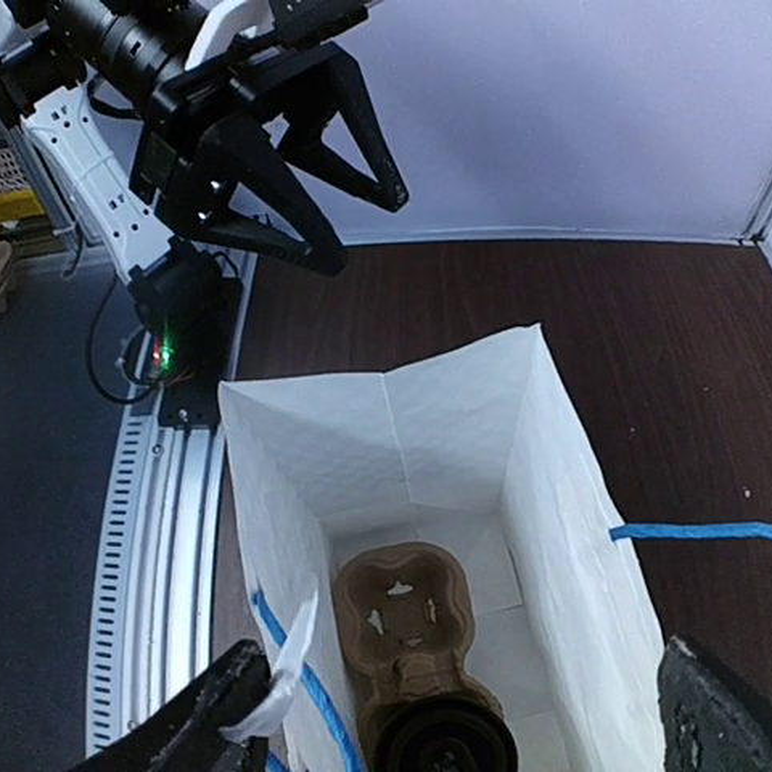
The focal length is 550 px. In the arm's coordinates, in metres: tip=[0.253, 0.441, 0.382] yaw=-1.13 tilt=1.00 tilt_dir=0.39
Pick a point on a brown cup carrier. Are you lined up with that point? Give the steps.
Brown cup carrier: at (404, 611)
Where the gripper would land, going straight down: (440, 695)
Gap right in the image ≈ -0.028 m
Gap up in the image ≈ 0.074 m
Image right, in the arm's axes = (cos(yaw), sin(yaw)) = (cos(-1.13), sin(-1.13)) = (0.427, -0.904)
Image up, in the arm's axes = (-sin(yaw), cos(yaw)) = (0.904, 0.427)
Move = gap right × image right + gap up × image up = -0.028 × (0.427, -0.904) + 0.074 × (0.904, 0.427) = (0.055, 0.057) m
Goal = tip + move = (0.253, 0.441) + (0.055, 0.057) = (0.308, 0.498) m
Length of the move = √(0.055² + 0.057²) = 0.079 m
Lined up (within 0.02 m)? 0.079 ≥ 0.02, so no
